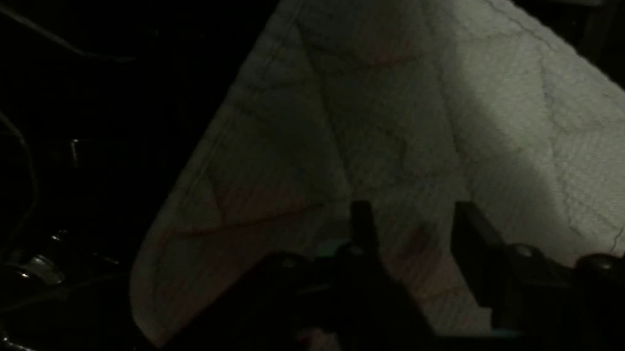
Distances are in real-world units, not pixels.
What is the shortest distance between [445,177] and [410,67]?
48 mm

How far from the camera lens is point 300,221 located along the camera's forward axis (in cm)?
17.7

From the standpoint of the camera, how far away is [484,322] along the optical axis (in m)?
0.193

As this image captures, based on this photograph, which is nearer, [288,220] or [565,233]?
[288,220]

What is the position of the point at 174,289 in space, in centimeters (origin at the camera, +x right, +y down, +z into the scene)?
(-5.3, 4.4, 17.5)

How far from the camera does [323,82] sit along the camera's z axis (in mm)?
177

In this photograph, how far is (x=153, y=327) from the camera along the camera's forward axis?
17.4cm

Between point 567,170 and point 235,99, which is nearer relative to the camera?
point 235,99

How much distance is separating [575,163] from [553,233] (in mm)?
34

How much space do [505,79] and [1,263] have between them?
0.987 feet

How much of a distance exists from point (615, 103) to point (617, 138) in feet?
0.053

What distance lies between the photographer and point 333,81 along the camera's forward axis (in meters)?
0.177

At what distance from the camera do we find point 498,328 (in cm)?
12.3

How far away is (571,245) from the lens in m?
0.207

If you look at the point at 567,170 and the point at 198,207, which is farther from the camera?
the point at 567,170

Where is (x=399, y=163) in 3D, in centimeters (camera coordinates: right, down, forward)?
(3.5, -0.5, 18.2)

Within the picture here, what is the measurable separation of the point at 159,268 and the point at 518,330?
0.420 feet

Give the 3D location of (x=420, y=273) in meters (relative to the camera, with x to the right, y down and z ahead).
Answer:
(0.045, 0.041, 0.186)

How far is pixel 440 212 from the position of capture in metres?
0.187

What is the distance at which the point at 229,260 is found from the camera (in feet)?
0.574

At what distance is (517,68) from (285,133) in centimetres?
10.5
